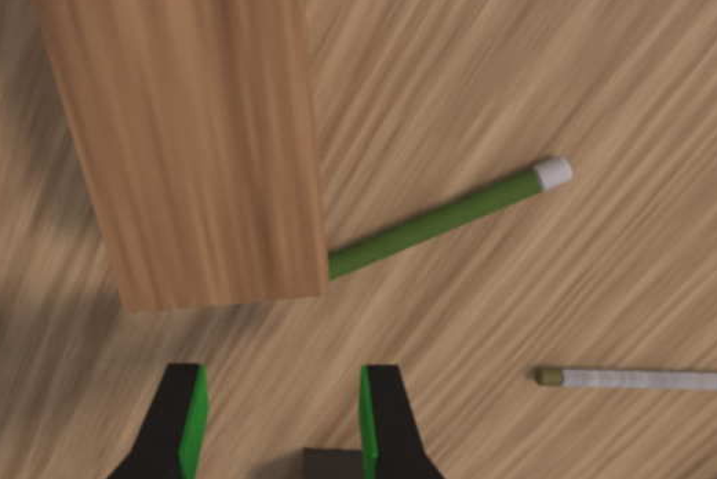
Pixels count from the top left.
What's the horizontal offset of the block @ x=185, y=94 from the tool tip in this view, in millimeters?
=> The side offset from the fingertips to the block @ x=185, y=94 works out to 16 mm left.
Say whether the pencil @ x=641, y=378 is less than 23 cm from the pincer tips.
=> Yep
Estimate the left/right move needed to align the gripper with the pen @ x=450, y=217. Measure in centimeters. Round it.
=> The TCP must translate sideways to align with the pen @ x=450, y=217, by 5 cm right.
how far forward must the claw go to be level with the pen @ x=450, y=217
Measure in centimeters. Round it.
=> The forward offset of the pen @ x=450, y=217 from the gripper's fingertips along the gripper's pointing direction is 5 cm.
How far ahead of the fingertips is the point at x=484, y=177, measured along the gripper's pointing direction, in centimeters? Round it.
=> Along the tool axis, the point at x=484, y=177 sits beyond the tool tip by 6 cm.
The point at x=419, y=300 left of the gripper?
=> Nope
